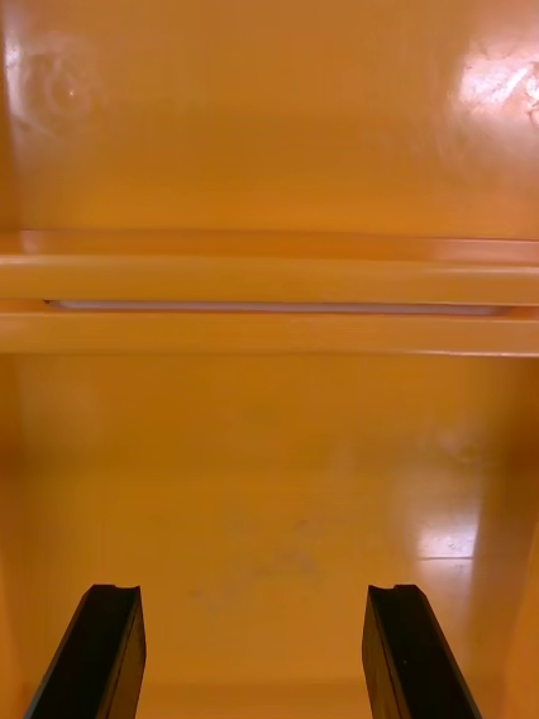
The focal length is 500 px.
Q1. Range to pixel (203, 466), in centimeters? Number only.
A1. 25.9

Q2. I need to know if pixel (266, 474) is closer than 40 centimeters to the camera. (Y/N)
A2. Y

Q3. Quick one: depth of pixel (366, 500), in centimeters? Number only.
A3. 27.2

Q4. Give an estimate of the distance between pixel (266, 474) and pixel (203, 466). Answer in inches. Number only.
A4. 1.3

